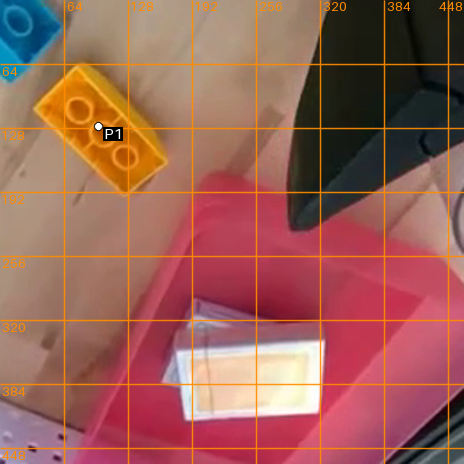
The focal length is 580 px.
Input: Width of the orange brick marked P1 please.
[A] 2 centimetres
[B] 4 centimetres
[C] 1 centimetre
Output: B
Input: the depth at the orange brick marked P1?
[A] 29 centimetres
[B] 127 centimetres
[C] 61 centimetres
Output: A
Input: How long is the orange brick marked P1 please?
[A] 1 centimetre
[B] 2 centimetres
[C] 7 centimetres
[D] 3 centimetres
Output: C
